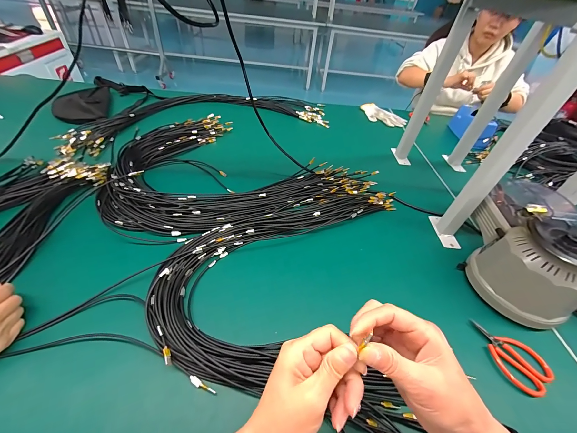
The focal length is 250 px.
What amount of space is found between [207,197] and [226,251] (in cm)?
13.6

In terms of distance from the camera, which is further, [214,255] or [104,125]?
[104,125]

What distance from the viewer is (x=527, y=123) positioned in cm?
41.0

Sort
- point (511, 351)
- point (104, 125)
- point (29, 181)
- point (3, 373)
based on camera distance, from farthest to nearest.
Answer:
point (104, 125)
point (29, 181)
point (511, 351)
point (3, 373)

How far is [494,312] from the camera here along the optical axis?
1.478 feet

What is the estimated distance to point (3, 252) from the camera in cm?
44.5

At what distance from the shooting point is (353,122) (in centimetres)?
101.3

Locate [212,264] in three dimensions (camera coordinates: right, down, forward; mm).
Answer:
(-144, 90, 475)

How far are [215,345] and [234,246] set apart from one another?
19.2 cm

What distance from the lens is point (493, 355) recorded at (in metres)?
0.394

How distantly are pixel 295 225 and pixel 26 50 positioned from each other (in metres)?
2.054

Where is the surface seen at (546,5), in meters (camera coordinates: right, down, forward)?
(0.384, -0.315, 0.376)

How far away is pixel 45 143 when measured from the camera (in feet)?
2.493

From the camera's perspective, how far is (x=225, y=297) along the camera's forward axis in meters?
0.472

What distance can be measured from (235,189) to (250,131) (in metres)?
0.322

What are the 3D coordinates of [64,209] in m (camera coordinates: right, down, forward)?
(-0.479, -0.015, 0.536)

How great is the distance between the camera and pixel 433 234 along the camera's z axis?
59.2cm

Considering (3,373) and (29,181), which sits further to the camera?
(29,181)

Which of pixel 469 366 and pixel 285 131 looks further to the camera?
pixel 285 131

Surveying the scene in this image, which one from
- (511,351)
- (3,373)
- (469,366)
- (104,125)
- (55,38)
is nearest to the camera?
(3,373)

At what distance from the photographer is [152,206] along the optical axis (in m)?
0.531

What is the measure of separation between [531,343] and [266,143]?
777mm

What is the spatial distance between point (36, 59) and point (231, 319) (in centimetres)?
212.2
